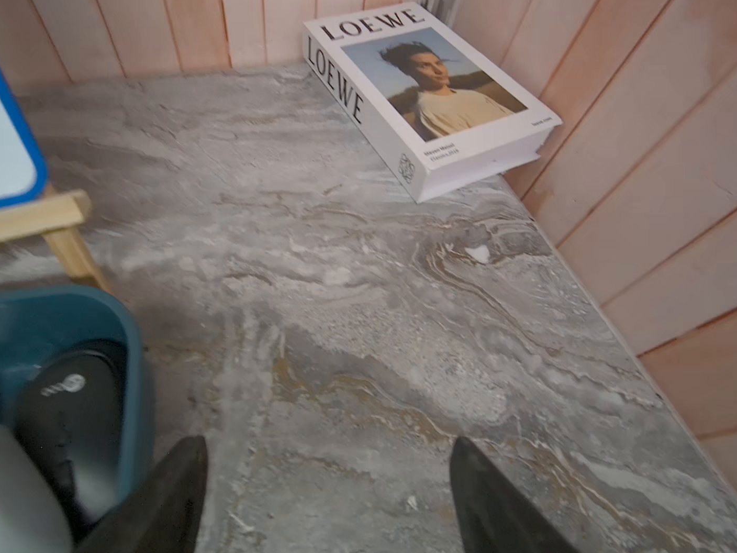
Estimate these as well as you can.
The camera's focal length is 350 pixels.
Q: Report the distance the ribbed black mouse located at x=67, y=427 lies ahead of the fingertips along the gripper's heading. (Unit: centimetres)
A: Close to 7.8 centimetres.
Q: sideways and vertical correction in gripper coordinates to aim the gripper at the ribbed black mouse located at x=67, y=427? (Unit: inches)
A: It's 6.1 inches left and 3.5 inches down.
